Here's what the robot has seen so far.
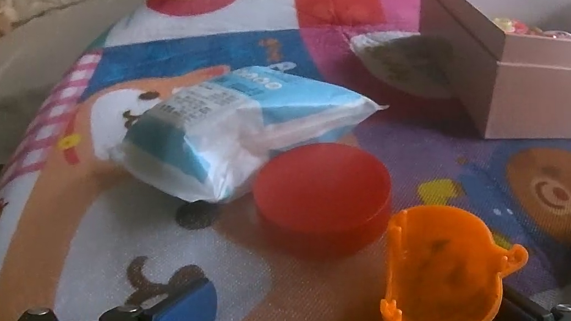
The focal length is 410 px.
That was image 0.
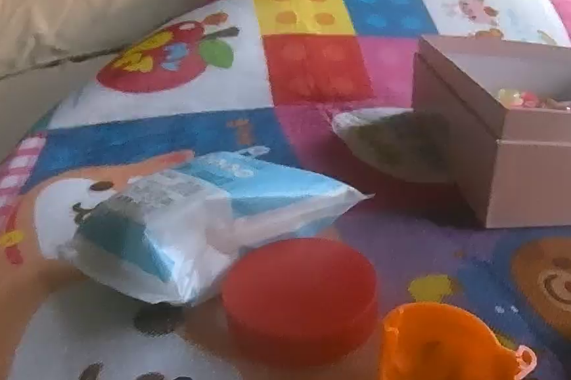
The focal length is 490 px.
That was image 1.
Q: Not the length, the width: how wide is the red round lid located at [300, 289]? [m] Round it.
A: 0.06 meters
